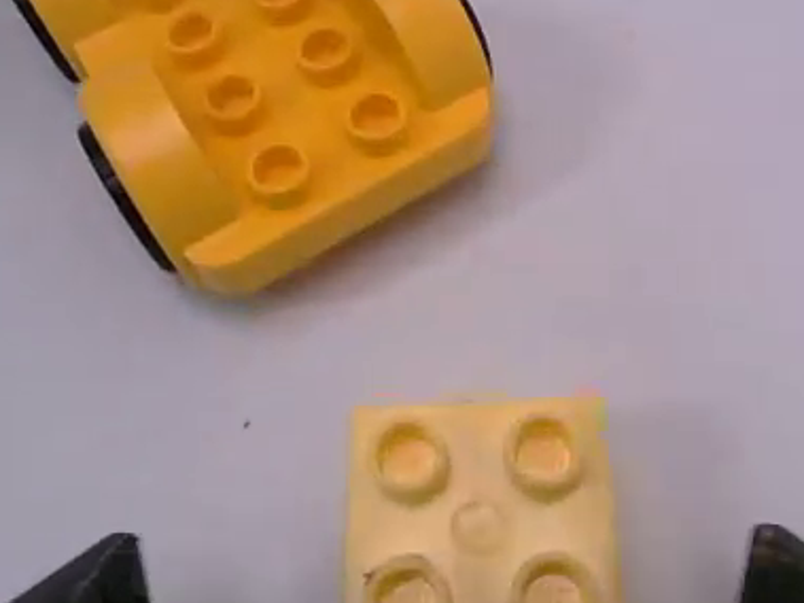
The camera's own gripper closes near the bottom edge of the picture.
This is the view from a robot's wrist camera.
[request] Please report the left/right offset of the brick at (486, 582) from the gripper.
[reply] 0.4 cm to the right
